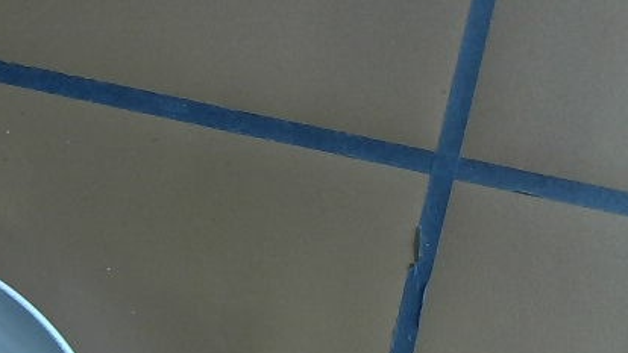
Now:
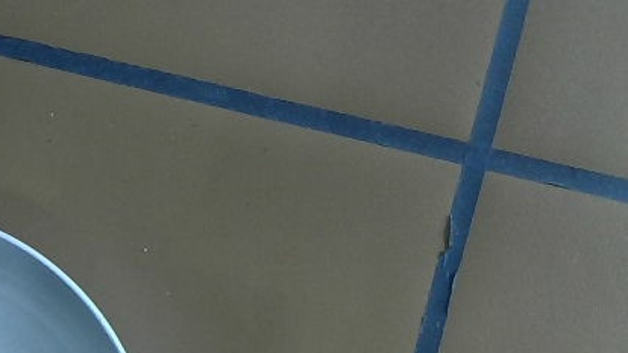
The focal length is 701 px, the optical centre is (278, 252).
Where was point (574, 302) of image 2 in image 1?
[546, 311]
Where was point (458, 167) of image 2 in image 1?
[426, 177]
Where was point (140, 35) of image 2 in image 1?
[96, 48]
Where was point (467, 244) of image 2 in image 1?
[437, 255]
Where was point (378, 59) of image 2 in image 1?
[341, 68]
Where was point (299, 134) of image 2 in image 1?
[263, 146]
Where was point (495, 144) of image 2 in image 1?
[462, 153]
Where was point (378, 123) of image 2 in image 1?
[343, 134]
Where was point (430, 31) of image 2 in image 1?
[393, 37]
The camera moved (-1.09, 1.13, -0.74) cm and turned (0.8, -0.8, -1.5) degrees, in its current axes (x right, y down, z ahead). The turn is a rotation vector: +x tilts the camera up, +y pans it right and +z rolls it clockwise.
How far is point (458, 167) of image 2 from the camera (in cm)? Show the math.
Same point in image 1: (426, 177)
Lens distortion: small
Without the rotation = (426, 177) rotated by (-0.8, 0.8, 1.5) degrees = (438, 191)
Parallax in y = 191 - 167 = 24 px
Pixels from centre = 191 - 252 = -61 px
Depth = (focal length * move down - pixels from centre * move ahead) / parallax = (701 * 1.13 - (-61) * (-0.74)) / 24 = (792.13 - 45.14) / 24 = 746.99 / 24 = 31.1 cm
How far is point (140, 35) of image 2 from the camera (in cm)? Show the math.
Same point in image 1: (96, 48)
Lens distortion: small
Without the rotation = (96, 48) rotated by (-0.8, 0.8, 1.5) degrees = (112, 55)
Parallax in x = 112 - 140 = -28 px
Pixels from centre = 112 - 278 = -166 px
Depth = (focal length * move right - pixels from centre * move ahead) / parallax = (701 * (-1.09) - (-166) * (-0.74)) / (-28) = (-764.09 - 122.84) / (-28) = -886.93 / (-28) = 31.7 cm
